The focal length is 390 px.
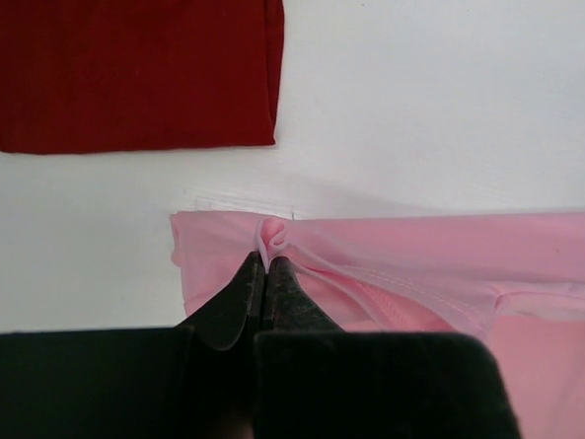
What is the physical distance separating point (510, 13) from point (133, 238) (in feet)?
1.214

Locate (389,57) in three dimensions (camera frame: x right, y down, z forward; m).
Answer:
(0.082, -0.137, 0.326)

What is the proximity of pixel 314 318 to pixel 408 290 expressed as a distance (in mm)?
202

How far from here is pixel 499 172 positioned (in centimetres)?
31.5

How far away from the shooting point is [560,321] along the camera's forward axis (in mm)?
268

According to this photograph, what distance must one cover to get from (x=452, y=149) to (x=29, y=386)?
1.091ft

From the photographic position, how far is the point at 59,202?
0.324 m

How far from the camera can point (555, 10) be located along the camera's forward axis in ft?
1.064

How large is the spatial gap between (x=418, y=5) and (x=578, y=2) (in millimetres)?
132

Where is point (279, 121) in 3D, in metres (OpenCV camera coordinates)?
(-0.011, -0.082, 0.324)

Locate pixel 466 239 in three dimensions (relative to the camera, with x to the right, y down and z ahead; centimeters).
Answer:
(12.7, 1.4, 28.3)

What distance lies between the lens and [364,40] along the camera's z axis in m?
0.328

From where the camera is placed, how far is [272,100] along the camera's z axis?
32.1cm

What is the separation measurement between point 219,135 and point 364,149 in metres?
0.119

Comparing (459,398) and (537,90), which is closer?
(459,398)

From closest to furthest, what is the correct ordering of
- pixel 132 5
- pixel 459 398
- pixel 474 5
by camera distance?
1. pixel 459 398
2. pixel 132 5
3. pixel 474 5

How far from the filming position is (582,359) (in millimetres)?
270

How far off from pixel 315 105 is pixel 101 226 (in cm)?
20.7

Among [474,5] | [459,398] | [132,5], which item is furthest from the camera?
[474,5]

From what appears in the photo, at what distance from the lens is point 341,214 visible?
12.44 inches

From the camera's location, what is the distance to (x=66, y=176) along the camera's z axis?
0.326 meters

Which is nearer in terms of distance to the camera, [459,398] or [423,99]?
[459,398]
